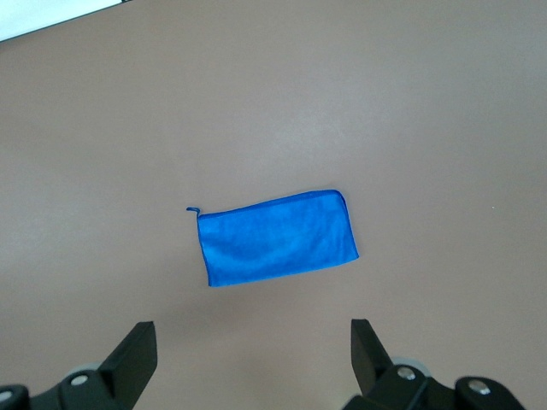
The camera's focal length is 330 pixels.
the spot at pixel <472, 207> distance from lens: 25.2 inches
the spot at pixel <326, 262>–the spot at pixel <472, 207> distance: 11.9 inches
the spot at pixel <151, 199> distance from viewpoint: 25.3 inches
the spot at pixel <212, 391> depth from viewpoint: 26.7 inches
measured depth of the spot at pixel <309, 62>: 24.2 inches
